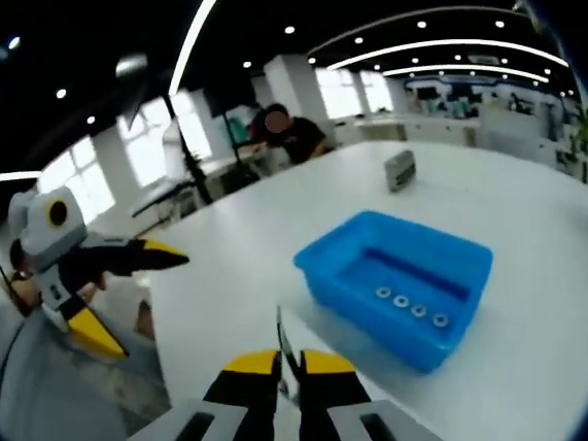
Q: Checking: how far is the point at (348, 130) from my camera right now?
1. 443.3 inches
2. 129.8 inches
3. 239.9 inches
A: 2. 129.8 inches
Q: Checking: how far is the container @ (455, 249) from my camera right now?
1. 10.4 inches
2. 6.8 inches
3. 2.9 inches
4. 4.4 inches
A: 2. 6.8 inches
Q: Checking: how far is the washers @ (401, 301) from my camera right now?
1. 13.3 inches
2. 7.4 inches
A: 2. 7.4 inches
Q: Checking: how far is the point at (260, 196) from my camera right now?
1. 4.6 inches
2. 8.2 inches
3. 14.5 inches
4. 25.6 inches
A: 4. 25.6 inches
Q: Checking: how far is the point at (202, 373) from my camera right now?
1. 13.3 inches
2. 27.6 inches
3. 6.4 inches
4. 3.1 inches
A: 3. 6.4 inches
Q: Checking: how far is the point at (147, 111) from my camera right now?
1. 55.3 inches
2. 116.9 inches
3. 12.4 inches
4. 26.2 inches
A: 2. 116.9 inches
